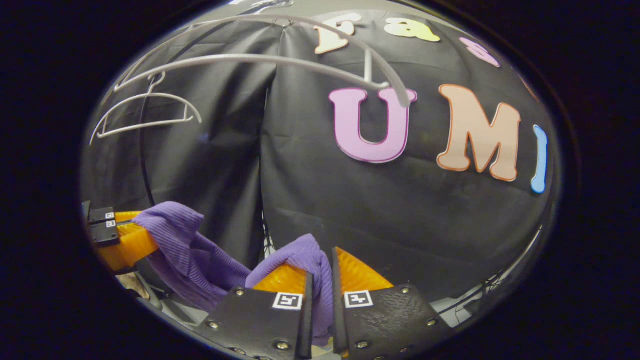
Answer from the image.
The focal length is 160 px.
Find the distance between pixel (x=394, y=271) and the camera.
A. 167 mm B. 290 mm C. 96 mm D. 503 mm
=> D
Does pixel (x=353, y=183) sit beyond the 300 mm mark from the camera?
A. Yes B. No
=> A
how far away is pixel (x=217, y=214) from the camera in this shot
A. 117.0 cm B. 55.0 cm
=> B
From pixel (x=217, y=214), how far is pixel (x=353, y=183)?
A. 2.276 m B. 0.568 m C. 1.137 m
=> B
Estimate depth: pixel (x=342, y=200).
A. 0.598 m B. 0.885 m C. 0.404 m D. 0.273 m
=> A
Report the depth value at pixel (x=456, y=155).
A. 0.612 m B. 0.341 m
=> B
